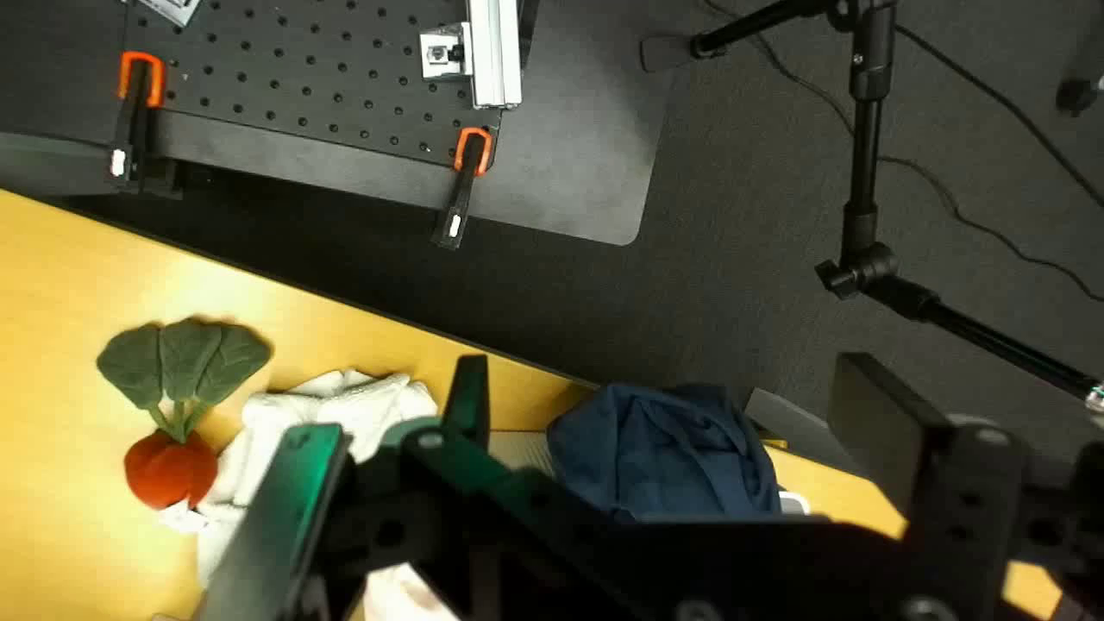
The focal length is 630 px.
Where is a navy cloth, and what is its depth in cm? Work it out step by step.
Pixel: (661, 458)
Endpoints: (551, 454), (764, 450)
Span in the image = sqrt((764 - 551)^2 + (454 - 450)^2) = 213 px
Physical span ≈ 19.1 cm
Distance from the camera = focal length * physical span / span in the image = 630 * 19.1 / 213 = 56.5 cm
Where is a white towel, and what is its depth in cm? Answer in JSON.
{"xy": [342, 398], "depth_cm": 64.5}
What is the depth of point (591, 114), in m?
0.569
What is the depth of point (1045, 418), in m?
1.824
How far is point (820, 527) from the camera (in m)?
0.095
